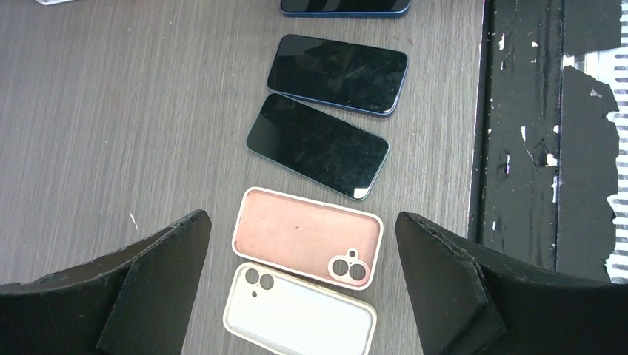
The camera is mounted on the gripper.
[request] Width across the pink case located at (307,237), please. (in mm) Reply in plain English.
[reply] Width-wise, the pink case located at (307,237) comes in at 78 millimetres.
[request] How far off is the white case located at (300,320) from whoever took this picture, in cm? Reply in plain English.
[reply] The camera sees the white case located at (300,320) at a depth of 32.3 centimetres.
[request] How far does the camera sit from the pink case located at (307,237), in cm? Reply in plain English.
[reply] Looking through the camera, the pink case located at (307,237) is about 33.2 centimetres away.
